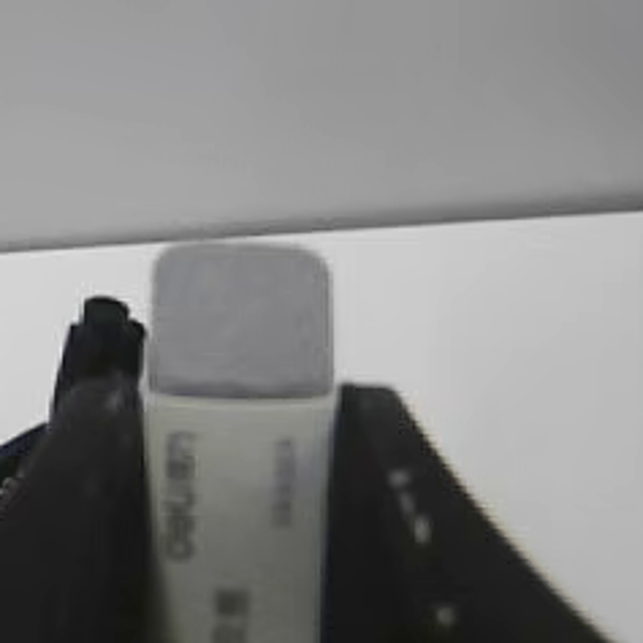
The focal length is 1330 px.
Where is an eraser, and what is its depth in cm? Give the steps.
Location: (237, 541)
Endpoints: (152, 533), (323, 535)
Size in the image = √((323 − 152)² + (535 − 533)²) = 171 px
Real size ≈ 1.3 cm
Distance = focal length × real size ÷ size in the image = 1330 × 1.3 ÷ 171 = 10.1 cm
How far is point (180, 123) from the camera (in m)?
0.325
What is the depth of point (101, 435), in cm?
10.5
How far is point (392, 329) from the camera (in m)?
0.345
